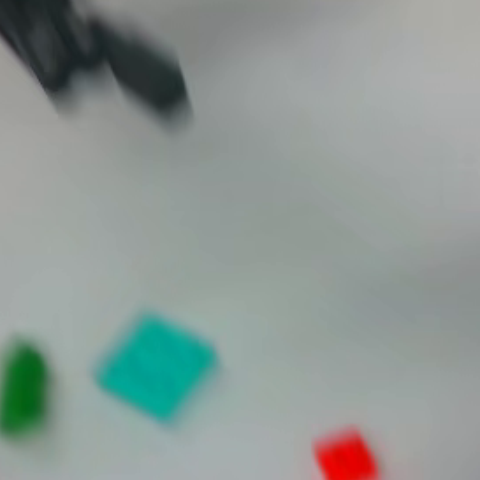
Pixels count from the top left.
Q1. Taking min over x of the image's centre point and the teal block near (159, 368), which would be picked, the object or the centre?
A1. the object

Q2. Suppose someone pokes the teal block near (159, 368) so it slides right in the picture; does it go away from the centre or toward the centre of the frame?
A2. toward the centre

